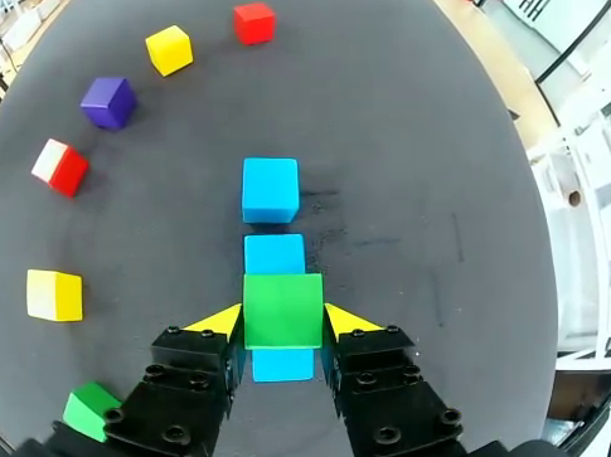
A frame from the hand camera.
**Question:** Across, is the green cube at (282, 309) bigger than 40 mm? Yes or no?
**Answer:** No.

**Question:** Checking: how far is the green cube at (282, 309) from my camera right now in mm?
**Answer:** 91

